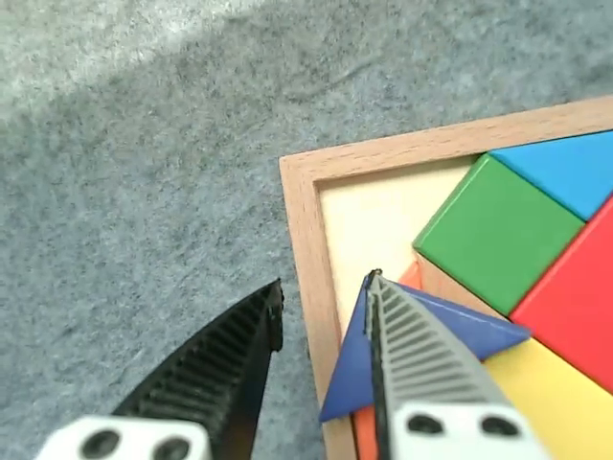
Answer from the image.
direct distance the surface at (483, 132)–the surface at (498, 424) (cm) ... 8.5
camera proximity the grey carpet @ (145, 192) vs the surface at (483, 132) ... surface at (483, 132)
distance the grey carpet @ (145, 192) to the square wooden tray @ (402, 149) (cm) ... 9.2
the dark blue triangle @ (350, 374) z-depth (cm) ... 13.3
